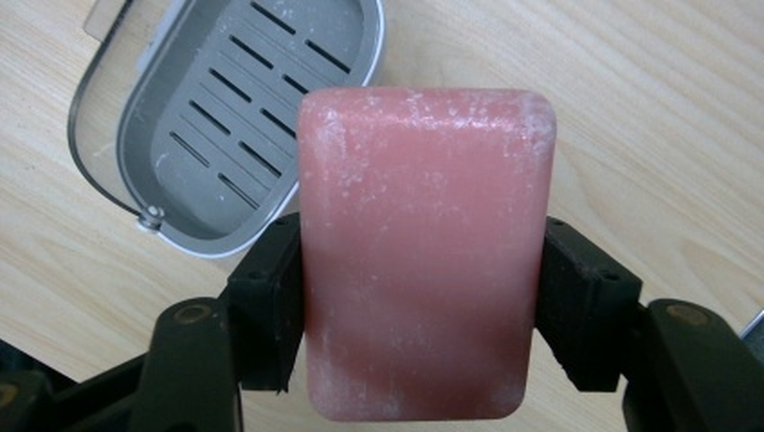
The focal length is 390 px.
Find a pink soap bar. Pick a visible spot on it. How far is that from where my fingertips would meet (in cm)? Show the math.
Where the fingertips would meet: at (412, 245), depth ≈ 11.2 cm
Pink soap bar: at (426, 161), depth ≈ 7.5 cm
Forward = object depth - fingertip depth = 7.5 - 11.2 = -3.7 cm
Right of the fingertips ≈ 0.0 cm
Down from the fingertips ≈ -1.9 cm
Straight-line distance = sqrt(forward^2 + right^2 + down^2) = sqrt((-3.7)^2 + 0.0^2 + (-1.9)^2) = 4.2 cm
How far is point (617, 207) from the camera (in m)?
0.20
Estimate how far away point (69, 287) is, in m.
0.21
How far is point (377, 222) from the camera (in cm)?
7.8
